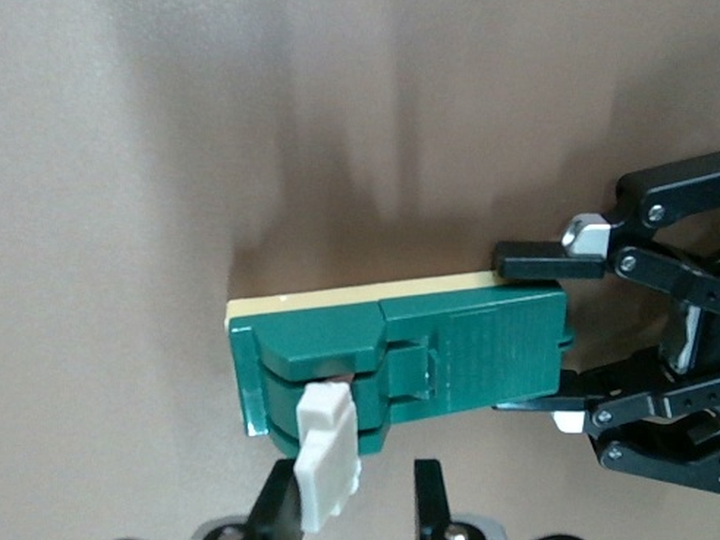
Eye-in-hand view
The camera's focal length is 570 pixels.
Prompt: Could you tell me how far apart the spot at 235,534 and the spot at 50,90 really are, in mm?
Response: 140 mm.

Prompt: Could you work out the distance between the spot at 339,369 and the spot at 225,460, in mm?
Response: 89 mm.

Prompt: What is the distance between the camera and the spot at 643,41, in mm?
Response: 198 mm.

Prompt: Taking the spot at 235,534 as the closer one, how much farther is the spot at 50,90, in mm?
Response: 58 mm.

